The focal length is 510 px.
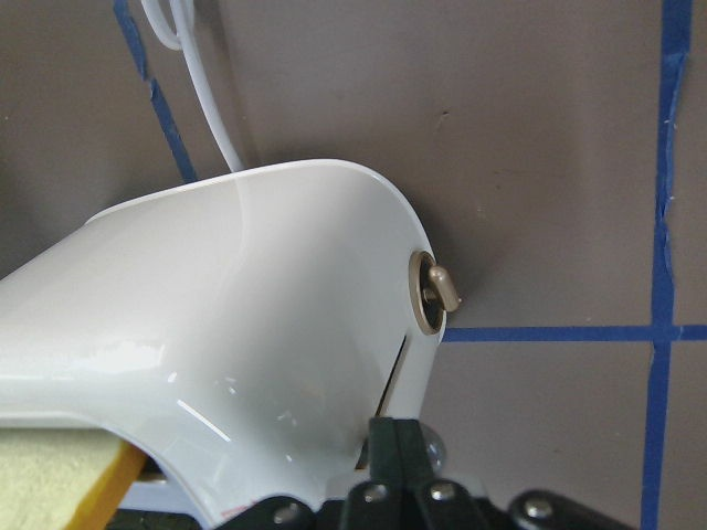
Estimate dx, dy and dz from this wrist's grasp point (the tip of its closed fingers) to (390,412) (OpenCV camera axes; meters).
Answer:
(0.001, -0.004, 0.031)

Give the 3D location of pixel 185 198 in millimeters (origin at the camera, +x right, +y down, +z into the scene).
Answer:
(-92, -33, 267)

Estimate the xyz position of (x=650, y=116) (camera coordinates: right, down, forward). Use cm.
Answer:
(12.1, -6.0, 21.2)

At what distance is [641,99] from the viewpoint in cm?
21.0

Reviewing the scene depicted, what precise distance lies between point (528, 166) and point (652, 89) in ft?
0.186

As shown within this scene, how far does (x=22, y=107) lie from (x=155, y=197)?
105 mm

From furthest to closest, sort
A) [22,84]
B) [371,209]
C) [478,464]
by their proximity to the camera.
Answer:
[478,464] > [22,84] > [371,209]

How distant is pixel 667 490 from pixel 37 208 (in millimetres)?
454

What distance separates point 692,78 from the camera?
0.657ft

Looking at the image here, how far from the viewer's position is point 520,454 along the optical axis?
33.6 cm

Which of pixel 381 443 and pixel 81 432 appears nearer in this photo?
pixel 381 443

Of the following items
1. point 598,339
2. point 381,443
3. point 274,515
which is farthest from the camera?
point 598,339

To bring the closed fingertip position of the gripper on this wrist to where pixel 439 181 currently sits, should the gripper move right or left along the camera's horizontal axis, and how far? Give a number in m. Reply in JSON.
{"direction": "right", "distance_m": 0.029}

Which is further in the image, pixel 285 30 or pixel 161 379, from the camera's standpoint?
pixel 285 30

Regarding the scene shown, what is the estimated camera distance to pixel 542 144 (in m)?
0.230

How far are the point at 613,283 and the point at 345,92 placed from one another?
16.3 cm

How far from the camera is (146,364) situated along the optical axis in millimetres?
144

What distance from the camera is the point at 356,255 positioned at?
200 mm

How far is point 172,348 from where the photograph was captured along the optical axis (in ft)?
0.478

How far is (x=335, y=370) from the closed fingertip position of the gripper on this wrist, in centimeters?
3.2

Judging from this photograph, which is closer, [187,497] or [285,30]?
[187,497]

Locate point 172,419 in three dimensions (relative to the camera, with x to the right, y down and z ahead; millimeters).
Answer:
(-52, 44, 141)

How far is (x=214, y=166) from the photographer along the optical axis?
29.0cm

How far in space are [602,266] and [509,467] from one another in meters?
0.167

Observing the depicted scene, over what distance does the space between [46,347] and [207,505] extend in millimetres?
72

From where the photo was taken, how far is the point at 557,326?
27.8 centimetres

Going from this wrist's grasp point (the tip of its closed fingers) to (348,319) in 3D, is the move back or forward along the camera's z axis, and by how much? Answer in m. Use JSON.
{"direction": "forward", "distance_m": 0.022}
